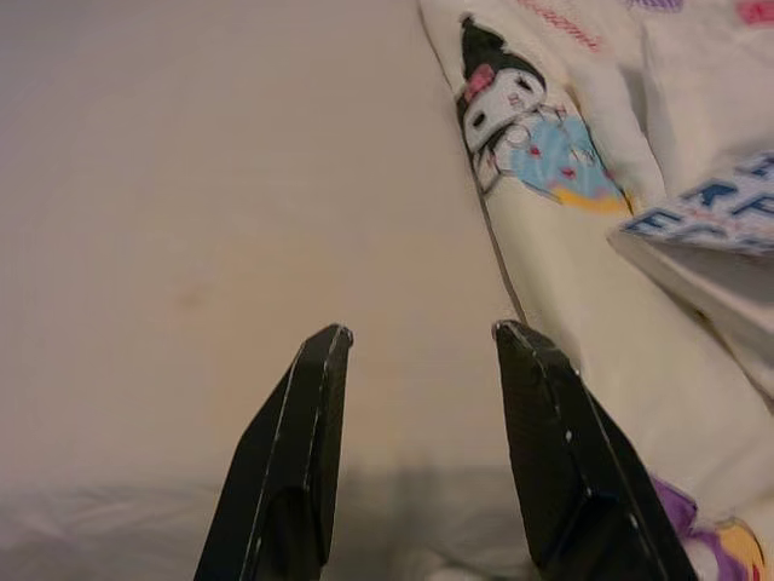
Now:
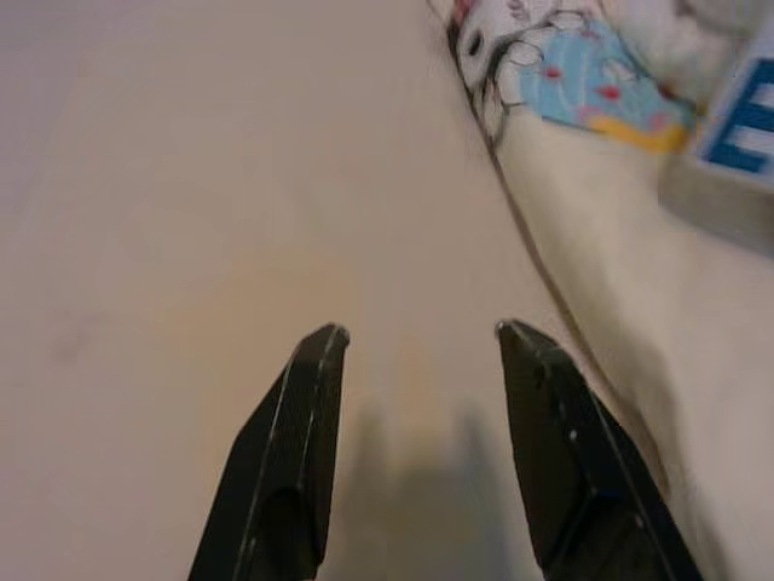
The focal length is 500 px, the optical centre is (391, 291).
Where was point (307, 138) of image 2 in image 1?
[349, 171]
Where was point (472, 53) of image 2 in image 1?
[475, 125]
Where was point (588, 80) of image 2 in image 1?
[557, 161]
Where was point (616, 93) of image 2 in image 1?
[573, 173]
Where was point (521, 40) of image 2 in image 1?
[516, 123]
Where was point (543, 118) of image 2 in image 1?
[524, 182]
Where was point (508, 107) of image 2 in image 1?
[501, 171]
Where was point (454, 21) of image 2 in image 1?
[463, 96]
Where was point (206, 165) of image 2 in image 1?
[271, 181]
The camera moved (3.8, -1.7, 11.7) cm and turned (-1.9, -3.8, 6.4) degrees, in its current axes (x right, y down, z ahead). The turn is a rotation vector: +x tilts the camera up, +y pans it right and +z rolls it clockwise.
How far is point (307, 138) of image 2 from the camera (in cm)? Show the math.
Match in image 1: (349, 171)
Lens distortion: small
Without the rotation = (349, 171) rotated by (1.9, 3.8, -6.4) degrees = (368, 158)
Disparity in x = 368 - 307 = 61 px
Pixels from centre = 368 - 391 = -23 px
Depth = (focal length * move right - pixels from centre * move ahead) / disparity = (500 * 3.8 - (-23) * 11.7) / 61 = (1900 - (-269.1)) / 61 = 2169.1 / 61 = 35.6 cm
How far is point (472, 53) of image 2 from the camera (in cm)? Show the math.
Match in image 1: (475, 125)
Lens distortion: small
Without the rotation = (475, 125) rotated by (1.9, 3.8, -6.4) degrees = (490, 94)
Disparity in y = 94 - 53 = 41 px
Pixels from centre = 94 - 291 = -197 px
Depth = (focal length * move down - pixels from centre * move ahead) / disparity = (500 * (-1.7) - (-197) * 11.7) / 41 = (-850 - (-2304.9)) / 41 = 1454.9 / 41 = 35.5 cm
